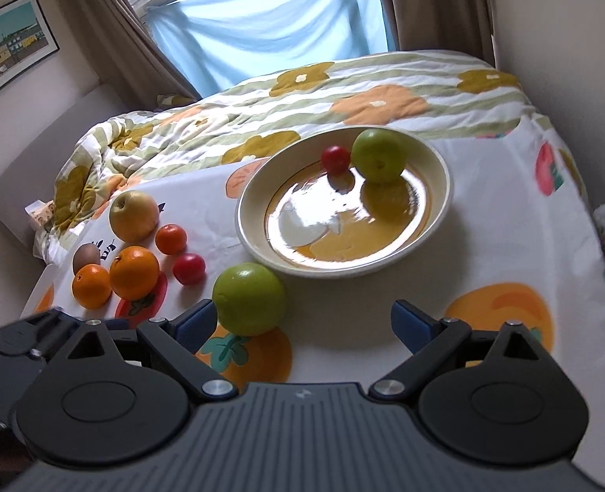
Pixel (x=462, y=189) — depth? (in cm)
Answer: From the viewpoint of this photo, pixel (x=462, y=189) is 25.0 centimeters away.
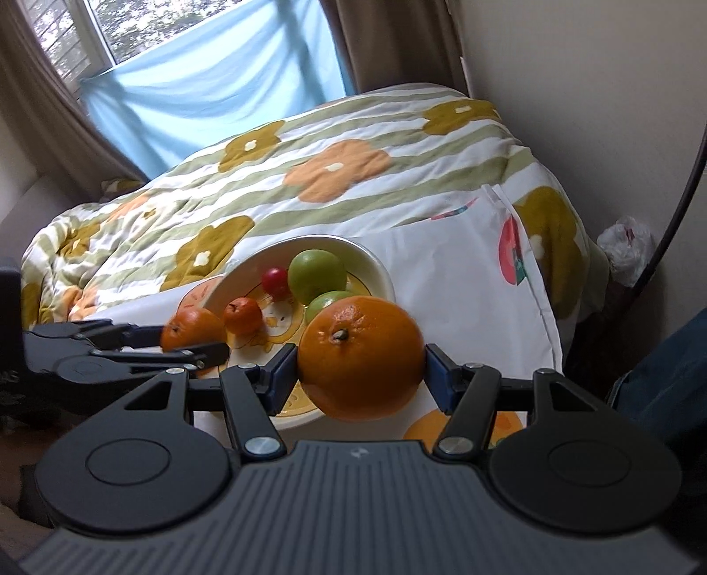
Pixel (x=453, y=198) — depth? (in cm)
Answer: From the viewpoint of this photo, pixel (x=453, y=198) is 63.0 centimeters away.
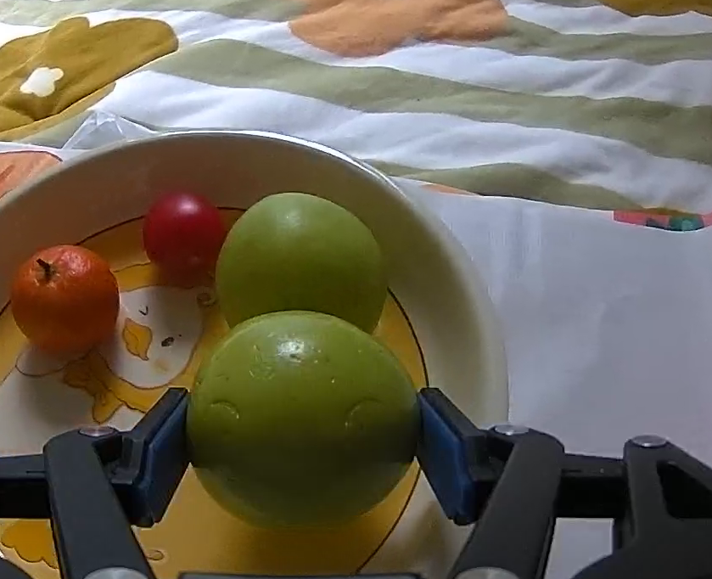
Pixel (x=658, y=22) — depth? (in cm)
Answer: From the viewpoint of this photo, pixel (x=658, y=22) is 65.2 centimeters away.
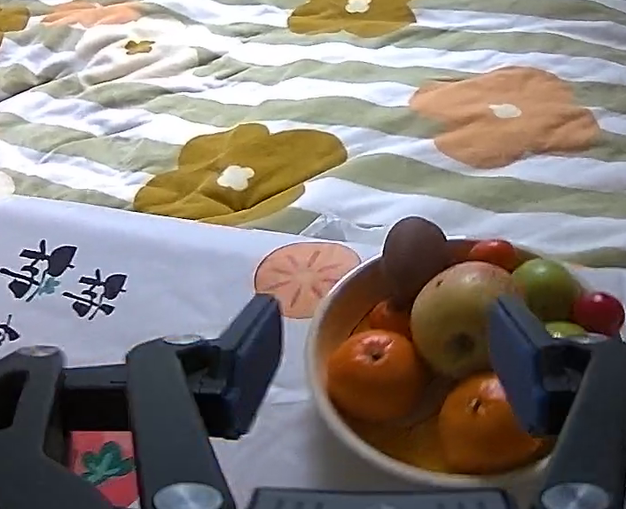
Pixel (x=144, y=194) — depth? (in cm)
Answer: From the viewpoint of this photo, pixel (x=144, y=194) is 94.2 centimeters away.
